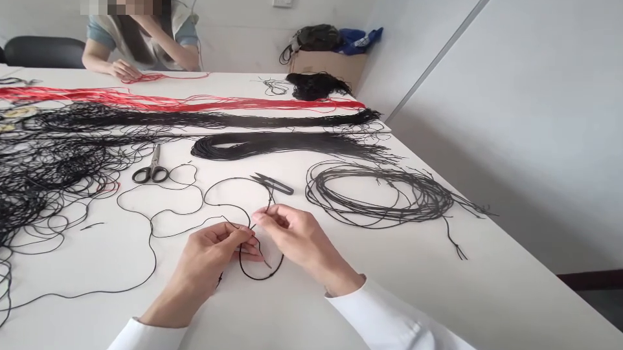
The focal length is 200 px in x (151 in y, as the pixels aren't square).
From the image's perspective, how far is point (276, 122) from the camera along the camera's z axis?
57.6 centimetres

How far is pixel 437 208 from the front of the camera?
45.0 cm

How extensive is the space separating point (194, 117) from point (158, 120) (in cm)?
9.4

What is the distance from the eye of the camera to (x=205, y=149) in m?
0.423

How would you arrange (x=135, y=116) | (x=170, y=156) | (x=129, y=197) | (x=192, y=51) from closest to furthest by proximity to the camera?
1. (x=129, y=197)
2. (x=170, y=156)
3. (x=135, y=116)
4. (x=192, y=51)

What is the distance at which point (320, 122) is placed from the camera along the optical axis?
0.626m

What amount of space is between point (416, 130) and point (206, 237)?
1.352 m

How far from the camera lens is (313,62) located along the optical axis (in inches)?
62.03

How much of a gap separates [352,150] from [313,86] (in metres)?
0.470

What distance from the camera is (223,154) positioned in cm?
43.4

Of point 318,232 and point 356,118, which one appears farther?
point 356,118

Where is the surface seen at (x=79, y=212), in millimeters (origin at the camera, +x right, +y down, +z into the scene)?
(-377, 80, 255)

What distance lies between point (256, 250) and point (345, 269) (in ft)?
0.388

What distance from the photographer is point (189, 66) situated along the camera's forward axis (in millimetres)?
844

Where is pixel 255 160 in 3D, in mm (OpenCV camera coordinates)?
(-124, -43, 444)

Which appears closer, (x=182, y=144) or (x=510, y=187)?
(x=182, y=144)

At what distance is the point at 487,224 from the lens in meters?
0.453

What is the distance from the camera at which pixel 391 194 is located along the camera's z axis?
45.3cm

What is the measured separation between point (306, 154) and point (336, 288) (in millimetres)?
363

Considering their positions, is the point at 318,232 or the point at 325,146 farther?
the point at 325,146

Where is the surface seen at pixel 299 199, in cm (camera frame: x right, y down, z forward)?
(-2.3, 6.0, 38.6)

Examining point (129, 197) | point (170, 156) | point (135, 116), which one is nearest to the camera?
point (129, 197)

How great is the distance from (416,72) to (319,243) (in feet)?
5.546
